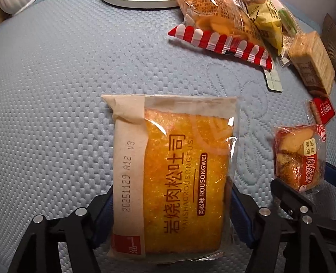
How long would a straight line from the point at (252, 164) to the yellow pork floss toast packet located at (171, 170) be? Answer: About 0.069 m.
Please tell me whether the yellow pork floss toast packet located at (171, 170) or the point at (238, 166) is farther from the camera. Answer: The point at (238, 166).
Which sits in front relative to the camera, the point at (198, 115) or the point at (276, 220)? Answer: The point at (276, 220).
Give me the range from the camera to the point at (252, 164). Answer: About 0.112 m.
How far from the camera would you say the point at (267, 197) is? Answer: About 0.108 m.
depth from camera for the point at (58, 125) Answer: About 0.102 m.
